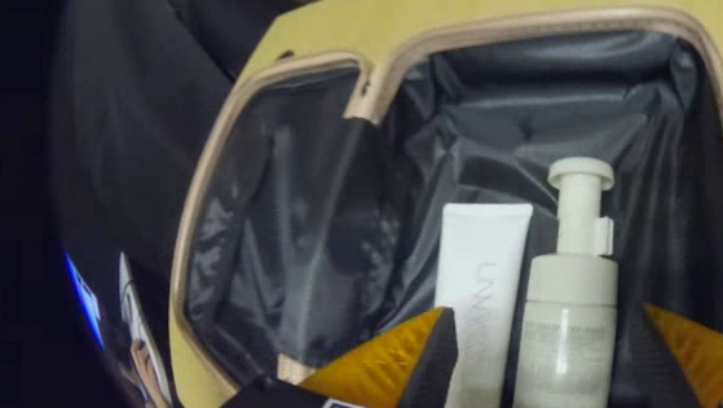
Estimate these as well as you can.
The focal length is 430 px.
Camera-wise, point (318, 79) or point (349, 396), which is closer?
Point (349, 396).
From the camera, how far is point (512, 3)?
About 378 millimeters.
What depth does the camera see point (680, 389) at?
About 73 millimeters.
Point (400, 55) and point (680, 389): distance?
About 294 millimeters.
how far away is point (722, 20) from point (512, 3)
About 217 millimeters.
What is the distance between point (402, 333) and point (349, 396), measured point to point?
About 40 millimeters.
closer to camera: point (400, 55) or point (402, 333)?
Point (402, 333).
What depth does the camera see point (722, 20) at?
About 240 millimeters.
